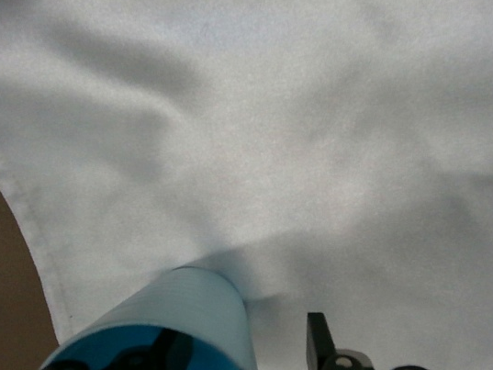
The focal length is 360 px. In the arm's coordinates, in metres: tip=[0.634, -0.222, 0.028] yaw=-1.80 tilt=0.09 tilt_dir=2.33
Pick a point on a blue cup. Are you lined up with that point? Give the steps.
Blue cup: pixel (206, 313)
Spot straight below the gripper: (254, 310)
Gap right in the image ≈ -0.012 m
Gap up in the image ≈ 0.027 m
Image right, in the arm's axes = (cos(yaw), sin(yaw)) = (cos(-1.80), sin(-1.80)) = (-0.227, -0.974)
Image up, in the arm's axes = (-sin(yaw), cos(yaw)) = (0.974, -0.227)
Move = gap right × image right + gap up × image up = -0.012 × (-0.227, -0.974) + 0.027 × (0.974, -0.227) = (0.029, 0.006) m
New position = tip + move = (0.634, -0.222) + (0.029, 0.006) = (0.663, -0.216) m
Distance to move = √(0.029² + 0.006²) = 0.030 m
Lined up (within 0.02 m)? 0.030 ≥ 0.02, so no
